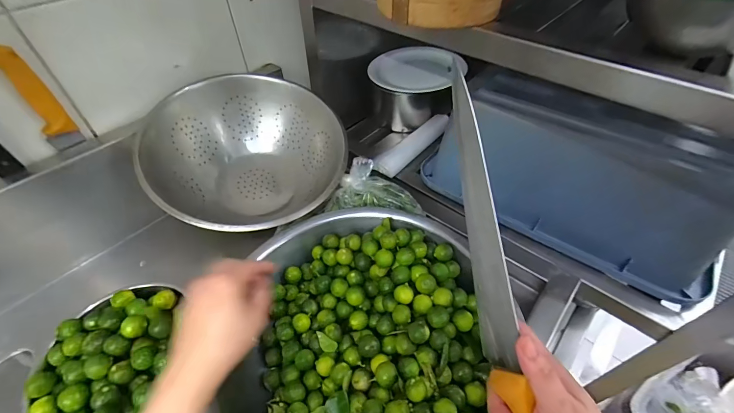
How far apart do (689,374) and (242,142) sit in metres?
1.087

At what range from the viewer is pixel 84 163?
0.616 meters

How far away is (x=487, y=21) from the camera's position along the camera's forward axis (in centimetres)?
43.8

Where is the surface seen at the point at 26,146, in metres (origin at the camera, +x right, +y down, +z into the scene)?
(-0.509, -0.090, 0.501)

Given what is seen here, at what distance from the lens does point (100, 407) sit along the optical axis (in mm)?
331

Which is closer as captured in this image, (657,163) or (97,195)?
(657,163)

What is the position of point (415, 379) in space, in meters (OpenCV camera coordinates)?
(0.052, 0.188, 0.365)

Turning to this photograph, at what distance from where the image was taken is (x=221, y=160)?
2.166 ft

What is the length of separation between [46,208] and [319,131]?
501 millimetres

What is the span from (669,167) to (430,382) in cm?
42.4

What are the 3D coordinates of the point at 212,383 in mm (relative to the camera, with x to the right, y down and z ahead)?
(-123, 141, 267)

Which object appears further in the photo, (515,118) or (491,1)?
(515,118)

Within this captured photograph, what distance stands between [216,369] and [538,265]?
0.488 m

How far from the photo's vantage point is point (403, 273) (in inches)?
17.41

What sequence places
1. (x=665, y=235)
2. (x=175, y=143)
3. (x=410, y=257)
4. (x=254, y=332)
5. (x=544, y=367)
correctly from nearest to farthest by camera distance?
(x=544, y=367) → (x=254, y=332) → (x=410, y=257) → (x=665, y=235) → (x=175, y=143)

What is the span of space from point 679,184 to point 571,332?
0.527 metres

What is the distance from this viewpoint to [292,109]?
672mm

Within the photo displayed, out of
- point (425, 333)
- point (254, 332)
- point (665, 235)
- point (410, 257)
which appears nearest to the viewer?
point (254, 332)

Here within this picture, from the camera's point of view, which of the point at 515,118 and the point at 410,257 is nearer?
the point at 410,257

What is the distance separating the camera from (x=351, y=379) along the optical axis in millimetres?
393

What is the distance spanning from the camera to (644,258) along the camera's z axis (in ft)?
1.680

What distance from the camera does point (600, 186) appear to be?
0.496 metres

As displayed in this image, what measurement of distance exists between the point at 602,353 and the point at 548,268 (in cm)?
40.7
